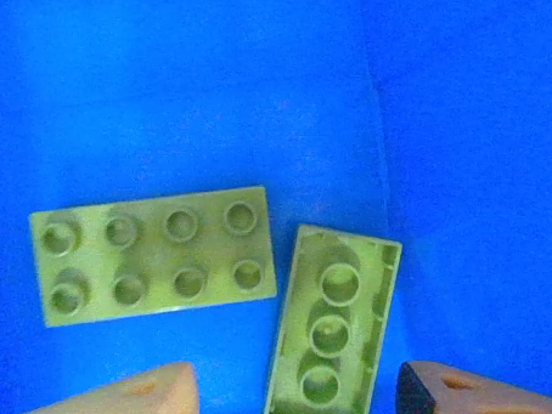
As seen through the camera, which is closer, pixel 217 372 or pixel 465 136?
pixel 465 136

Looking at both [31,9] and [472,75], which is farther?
[31,9]

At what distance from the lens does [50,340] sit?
0.15 metres

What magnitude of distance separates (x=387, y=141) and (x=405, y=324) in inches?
2.35

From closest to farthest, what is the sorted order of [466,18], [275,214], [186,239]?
[466,18], [186,239], [275,214]

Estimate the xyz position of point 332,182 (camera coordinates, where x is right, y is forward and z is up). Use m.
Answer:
(0.018, 0.152, 0.008)

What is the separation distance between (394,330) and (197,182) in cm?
7.9

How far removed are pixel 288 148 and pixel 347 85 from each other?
0.090ft

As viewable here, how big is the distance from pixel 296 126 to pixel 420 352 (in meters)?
0.08

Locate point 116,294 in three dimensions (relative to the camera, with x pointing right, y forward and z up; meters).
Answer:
(-0.044, 0.132, -0.024)

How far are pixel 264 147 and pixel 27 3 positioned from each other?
0.267 feet

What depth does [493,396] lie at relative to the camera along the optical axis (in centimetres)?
7.2

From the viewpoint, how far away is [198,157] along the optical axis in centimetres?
14.8

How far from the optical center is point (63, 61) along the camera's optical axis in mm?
144

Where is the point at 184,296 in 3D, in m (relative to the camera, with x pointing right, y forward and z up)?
(-0.025, 0.131, -0.024)

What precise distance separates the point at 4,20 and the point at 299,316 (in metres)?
0.12

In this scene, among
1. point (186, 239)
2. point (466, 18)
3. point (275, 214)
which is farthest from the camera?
point (275, 214)

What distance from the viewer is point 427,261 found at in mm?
131

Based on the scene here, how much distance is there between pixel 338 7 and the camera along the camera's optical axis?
14.9 cm

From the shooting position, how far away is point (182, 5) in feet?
0.48

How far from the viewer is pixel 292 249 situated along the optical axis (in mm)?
144

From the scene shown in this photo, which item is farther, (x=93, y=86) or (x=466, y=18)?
(x=93, y=86)

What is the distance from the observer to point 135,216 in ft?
0.43
